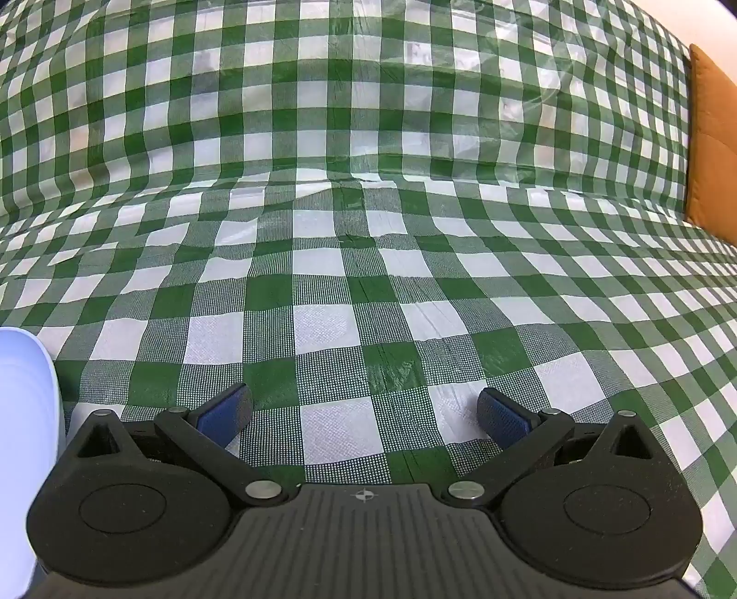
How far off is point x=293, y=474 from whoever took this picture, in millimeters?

approximately 124 mm

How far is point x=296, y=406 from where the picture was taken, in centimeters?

approximately 14.8 cm

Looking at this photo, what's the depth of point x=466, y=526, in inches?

approximately 1.8 in

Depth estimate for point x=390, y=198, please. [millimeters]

approximately 296 mm

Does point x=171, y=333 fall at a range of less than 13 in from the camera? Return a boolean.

true

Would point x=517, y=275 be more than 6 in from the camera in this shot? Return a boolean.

true

